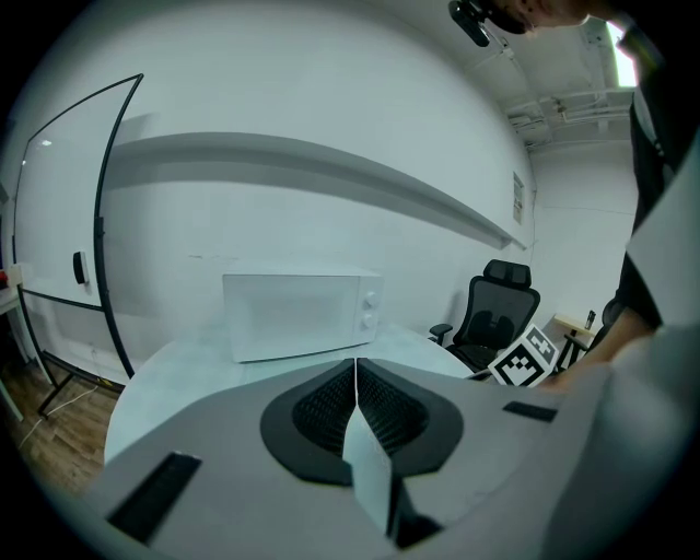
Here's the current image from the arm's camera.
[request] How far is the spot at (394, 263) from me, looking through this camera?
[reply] 37.9 in
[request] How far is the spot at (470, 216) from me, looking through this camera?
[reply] 42.8 in
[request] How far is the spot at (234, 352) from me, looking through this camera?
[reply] 14.0 in
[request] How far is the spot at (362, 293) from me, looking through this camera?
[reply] 19.5 in
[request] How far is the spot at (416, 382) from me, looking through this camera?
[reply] 2.9 in
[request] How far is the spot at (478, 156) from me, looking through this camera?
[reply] 35.1 in
